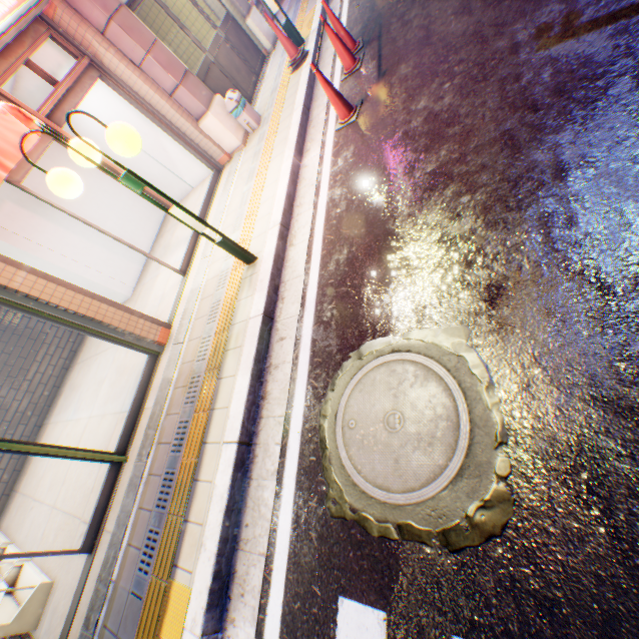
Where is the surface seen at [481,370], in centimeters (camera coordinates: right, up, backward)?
(105, -33, -207)

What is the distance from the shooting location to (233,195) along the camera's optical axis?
5917mm

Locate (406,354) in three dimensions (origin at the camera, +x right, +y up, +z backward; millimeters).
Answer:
(669, -267, -2479)

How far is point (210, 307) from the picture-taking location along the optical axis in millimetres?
4597

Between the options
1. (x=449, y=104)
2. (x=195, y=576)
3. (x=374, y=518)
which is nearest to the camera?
(x=374, y=518)

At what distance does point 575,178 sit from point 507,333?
1.18 m

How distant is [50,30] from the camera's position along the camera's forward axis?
195 inches

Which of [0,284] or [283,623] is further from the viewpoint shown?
[0,284]

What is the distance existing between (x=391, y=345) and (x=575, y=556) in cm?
155

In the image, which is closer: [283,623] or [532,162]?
[283,623]

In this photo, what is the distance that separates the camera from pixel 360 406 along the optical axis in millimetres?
2559

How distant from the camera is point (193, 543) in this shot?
2.85 metres

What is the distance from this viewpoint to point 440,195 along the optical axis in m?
2.91

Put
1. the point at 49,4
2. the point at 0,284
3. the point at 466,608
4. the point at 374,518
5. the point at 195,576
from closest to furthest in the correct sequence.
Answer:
the point at 466,608
the point at 374,518
the point at 195,576
the point at 0,284
the point at 49,4

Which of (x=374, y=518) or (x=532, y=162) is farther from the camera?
(x=532, y=162)

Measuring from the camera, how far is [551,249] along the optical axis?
210cm

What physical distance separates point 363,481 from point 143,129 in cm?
795

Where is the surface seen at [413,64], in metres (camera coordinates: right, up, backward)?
(1.21, 3.28, -4.13)

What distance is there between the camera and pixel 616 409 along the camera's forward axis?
1589mm

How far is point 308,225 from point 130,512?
4047 millimetres

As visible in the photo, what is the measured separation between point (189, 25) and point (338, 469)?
10953mm

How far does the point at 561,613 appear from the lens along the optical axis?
1435 mm

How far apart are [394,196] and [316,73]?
2.28 meters
